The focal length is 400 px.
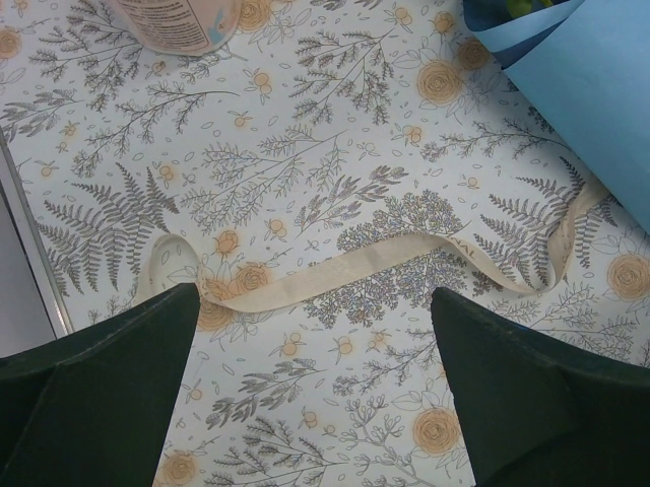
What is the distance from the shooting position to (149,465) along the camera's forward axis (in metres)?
0.109

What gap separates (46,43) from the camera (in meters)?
0.355

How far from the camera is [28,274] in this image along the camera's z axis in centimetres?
35.0

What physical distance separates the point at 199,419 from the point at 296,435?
0.084m

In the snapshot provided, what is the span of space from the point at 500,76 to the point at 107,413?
1.267ft

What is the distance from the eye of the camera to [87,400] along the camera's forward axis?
0.079 m

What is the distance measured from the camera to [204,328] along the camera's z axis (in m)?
0.343

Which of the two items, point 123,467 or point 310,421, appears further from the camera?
point 310,421

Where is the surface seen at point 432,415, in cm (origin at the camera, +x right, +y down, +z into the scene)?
(9.8, 14.4, 33.8)

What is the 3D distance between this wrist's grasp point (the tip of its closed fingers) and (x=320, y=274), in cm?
19.3

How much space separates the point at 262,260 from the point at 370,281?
0.310ft

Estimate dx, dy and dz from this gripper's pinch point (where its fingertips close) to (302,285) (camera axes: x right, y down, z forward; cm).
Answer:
(-1.1, 1.5, 19.3)

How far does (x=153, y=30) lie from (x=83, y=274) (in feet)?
0.695

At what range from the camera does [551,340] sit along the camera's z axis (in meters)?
0.091

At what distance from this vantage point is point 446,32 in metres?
0.353

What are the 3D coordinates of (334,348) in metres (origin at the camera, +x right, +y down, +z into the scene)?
(0.015, 0.087, 0.341)

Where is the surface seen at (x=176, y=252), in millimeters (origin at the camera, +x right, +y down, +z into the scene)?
(-122, 4, 346)

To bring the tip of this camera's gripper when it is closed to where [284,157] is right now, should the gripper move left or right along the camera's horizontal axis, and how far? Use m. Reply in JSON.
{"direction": "left", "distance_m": 0.027}

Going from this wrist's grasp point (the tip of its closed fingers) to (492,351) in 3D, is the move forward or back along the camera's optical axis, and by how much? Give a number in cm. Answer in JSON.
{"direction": "back", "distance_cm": 5.1}

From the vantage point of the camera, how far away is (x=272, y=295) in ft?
1.121

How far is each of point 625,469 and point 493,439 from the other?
0.133 feet

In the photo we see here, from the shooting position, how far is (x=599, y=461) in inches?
2.53

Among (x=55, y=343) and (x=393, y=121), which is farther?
(x=393, y=121)

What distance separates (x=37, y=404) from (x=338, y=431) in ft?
1.017

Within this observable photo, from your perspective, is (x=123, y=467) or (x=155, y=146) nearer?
(x=123, y=467)
